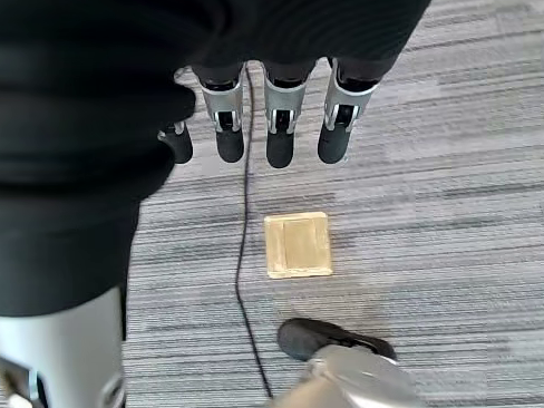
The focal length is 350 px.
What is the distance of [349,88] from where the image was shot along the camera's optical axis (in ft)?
0.45

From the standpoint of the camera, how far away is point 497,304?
561mm

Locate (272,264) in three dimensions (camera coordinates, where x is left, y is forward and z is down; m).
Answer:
(0.000, 0.585, 0.103)

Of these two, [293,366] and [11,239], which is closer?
[11,239]

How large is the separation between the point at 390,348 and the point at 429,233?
7.62 inches

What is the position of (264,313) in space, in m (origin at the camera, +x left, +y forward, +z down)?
(0.013, 0.576, 0.184)

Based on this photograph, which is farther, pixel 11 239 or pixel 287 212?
pixel 287 212

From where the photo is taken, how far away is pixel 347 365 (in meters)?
0.30

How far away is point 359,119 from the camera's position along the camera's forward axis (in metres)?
0.61

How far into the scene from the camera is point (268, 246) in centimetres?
58.9

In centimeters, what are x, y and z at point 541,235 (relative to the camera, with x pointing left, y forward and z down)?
(-41.9, 56.9, 5.1)

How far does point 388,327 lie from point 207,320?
296mm

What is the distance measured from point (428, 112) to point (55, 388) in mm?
651

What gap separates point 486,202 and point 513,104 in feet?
0.54

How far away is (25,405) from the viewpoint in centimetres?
5.0

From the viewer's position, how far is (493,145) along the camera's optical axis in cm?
59.1

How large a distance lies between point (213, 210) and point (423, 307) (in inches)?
14.83

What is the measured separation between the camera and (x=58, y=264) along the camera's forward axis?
0.150 feet

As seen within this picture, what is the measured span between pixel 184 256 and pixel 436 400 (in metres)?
0.47

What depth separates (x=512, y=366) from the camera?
55.0cm
